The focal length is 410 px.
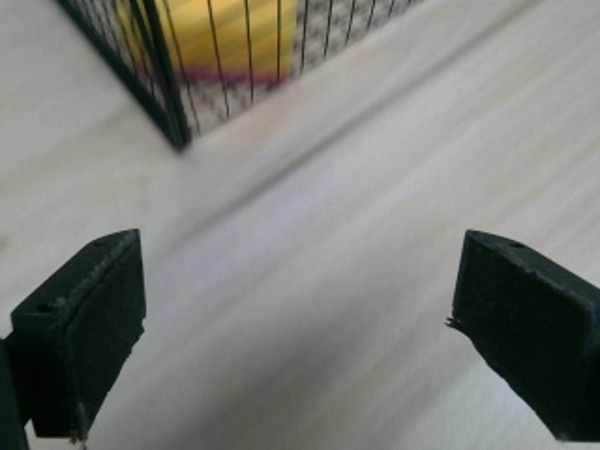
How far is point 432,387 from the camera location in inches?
5.31

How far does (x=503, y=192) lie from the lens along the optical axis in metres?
0.165

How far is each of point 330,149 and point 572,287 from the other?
0.110m

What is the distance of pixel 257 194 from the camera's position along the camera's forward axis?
159mm

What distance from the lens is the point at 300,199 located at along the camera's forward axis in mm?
159

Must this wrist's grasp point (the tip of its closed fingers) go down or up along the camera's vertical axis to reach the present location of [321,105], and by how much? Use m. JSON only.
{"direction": "up", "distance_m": 0.059}

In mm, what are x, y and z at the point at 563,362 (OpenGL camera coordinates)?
(44, -23, -71)

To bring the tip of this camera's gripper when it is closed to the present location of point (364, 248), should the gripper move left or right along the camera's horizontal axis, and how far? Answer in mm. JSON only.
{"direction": "right", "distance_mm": 24}

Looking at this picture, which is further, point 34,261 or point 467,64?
point 467,64

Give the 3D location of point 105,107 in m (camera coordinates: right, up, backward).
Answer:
(-0.086, 0.052, -0.172)

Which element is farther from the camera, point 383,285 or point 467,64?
point 467,64

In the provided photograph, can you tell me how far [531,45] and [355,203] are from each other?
0.387ft

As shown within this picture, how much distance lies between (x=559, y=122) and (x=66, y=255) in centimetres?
20.6

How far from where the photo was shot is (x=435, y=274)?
15.0 centimetres

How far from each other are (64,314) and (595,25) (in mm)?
248

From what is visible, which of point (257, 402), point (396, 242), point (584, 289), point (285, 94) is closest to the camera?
point (584, 289)

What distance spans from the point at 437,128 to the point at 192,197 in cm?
10.5

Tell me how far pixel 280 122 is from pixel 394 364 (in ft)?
0.341

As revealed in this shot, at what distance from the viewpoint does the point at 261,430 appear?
0.417 ft

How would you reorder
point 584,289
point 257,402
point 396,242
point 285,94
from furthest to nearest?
point 285,94, point 396,242, point 257,402, point 584,289

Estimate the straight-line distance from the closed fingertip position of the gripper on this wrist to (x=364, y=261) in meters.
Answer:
0.044

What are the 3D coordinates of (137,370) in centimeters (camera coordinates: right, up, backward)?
(-5.4, -4.9, -13.1)

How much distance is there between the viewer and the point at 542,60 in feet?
0.630

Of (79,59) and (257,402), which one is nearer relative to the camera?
(257,402)

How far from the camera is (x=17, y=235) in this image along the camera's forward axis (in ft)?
0.484

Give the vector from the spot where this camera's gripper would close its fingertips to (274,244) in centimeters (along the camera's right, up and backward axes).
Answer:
(-0.9, 0.0, -3.7)

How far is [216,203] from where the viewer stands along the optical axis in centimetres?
15.7
